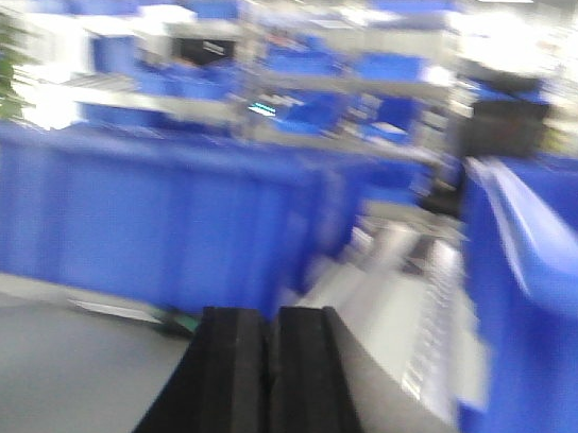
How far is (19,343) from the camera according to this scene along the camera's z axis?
0.407 metres

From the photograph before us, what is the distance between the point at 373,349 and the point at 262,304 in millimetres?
160

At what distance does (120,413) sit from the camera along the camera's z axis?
0.330 m

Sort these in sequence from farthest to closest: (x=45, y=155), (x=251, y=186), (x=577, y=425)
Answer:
(x=45, y=155) → (x=251, y=186) → (x=577, y=425)

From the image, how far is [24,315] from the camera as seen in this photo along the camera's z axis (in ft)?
1.503

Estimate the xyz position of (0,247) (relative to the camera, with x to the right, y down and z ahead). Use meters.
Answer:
(-0.292, 0.032, 0.529)

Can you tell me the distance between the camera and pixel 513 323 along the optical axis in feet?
0.680

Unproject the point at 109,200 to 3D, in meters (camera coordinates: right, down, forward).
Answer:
(-0.165, -0.015, 0.482)

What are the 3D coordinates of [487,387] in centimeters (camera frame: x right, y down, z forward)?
(8.0, 7.0, 22.1)

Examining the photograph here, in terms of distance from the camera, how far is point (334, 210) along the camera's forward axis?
635 mm

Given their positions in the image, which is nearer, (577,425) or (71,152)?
(577,425)

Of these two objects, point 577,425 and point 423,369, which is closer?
point 577,425

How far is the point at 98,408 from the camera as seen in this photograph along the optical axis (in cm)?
33.4

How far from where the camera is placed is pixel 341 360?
9.4cm

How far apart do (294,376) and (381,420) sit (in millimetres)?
16

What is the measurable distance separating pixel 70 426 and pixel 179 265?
0.176 metres

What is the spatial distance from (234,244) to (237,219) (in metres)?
0.022

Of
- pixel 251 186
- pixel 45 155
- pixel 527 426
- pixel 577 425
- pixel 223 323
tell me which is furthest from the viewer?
pixel 45 155

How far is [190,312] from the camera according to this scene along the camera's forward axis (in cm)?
46.7

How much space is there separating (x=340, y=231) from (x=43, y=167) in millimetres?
379

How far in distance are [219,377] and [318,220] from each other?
483mm

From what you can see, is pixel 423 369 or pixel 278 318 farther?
pixel 423 369

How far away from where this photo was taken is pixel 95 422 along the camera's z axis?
12.53 inches
